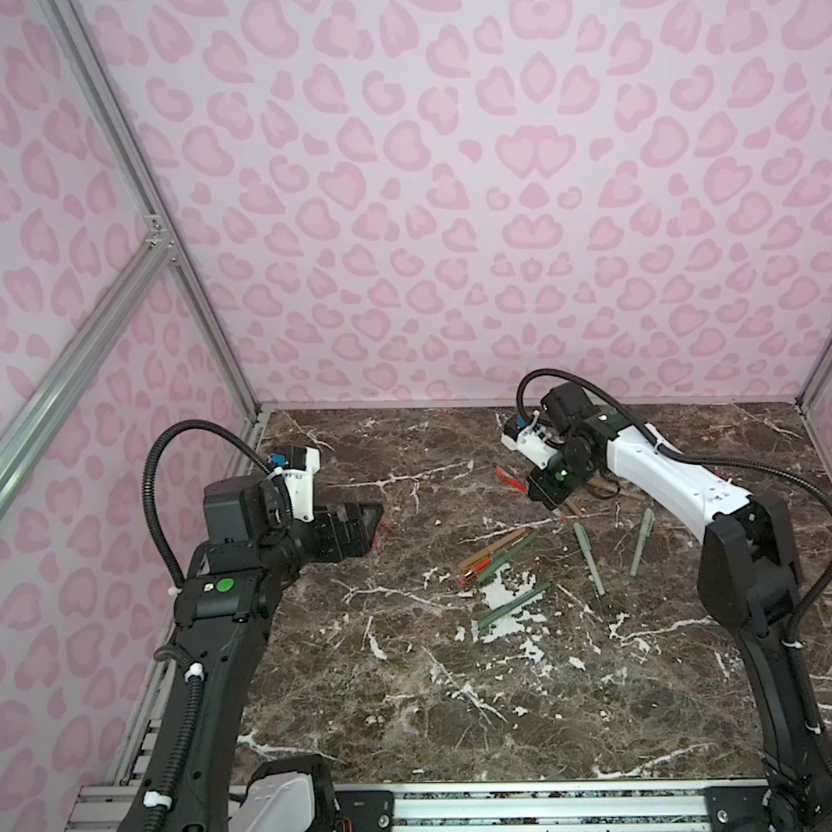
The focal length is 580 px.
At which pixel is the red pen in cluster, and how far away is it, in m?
(468, 576), 0.970 m
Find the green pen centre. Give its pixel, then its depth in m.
(581, 532), 1.022 m
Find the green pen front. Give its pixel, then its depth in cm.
(543, 587), 96.0 cm
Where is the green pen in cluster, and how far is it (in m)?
(506, 556), 0.995 m
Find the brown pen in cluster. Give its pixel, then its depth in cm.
(522, 533), 102.6 cm
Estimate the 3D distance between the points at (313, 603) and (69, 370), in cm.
47.5
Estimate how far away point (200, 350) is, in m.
1.103
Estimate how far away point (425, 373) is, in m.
1.221
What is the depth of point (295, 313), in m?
1.103
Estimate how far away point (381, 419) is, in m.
1.212
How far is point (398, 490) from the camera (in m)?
1.096
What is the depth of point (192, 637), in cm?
50.9
